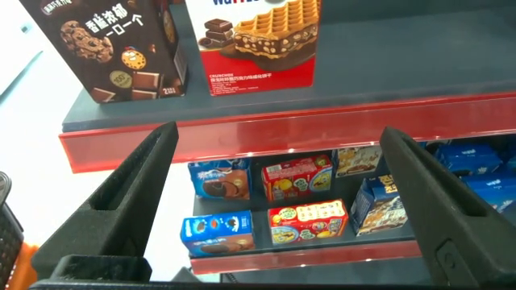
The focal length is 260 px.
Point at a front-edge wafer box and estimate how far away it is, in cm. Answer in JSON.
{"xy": [256, 35], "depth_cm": 18.1}
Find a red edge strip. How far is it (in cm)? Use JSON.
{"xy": [397, 250], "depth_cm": 49.1}
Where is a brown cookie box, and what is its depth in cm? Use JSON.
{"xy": [111, 36], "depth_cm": 18.0}
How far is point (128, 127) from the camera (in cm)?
21.0
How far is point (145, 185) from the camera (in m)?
0.09
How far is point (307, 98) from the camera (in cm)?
20.4
